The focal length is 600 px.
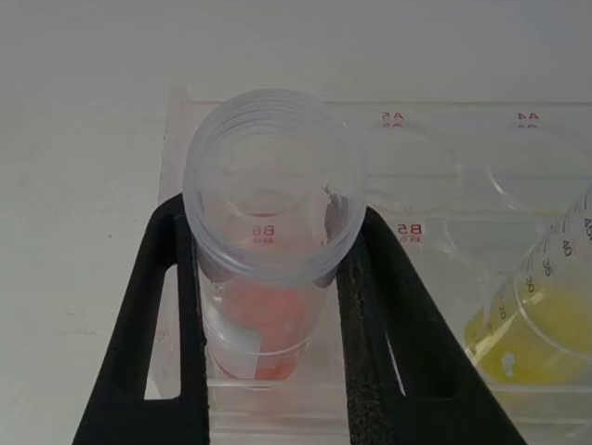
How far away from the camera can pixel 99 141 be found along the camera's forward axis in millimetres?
253

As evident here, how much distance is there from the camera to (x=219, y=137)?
0.109 m

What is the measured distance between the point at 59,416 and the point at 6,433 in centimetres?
1.9

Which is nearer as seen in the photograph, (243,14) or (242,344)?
(242,344)

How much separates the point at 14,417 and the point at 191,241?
5.01 inches

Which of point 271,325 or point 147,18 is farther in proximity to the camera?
point 147,18

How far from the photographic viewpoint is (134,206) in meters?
0.238

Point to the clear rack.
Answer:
[545,409]

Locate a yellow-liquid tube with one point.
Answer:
(558, 314)

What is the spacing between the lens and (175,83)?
0.273m

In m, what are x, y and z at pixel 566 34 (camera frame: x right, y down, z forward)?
(0.127, -0.090, 0.307)

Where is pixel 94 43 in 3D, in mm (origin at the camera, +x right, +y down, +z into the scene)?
(-99, -87, 283)

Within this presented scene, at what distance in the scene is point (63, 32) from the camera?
0.938 ft

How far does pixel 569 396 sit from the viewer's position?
0.691ft

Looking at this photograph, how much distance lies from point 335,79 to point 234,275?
0.634ft

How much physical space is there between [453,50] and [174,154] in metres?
0.142

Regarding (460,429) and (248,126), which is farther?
(248,126)

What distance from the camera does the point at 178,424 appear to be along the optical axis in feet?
0.243

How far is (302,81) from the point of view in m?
0.279
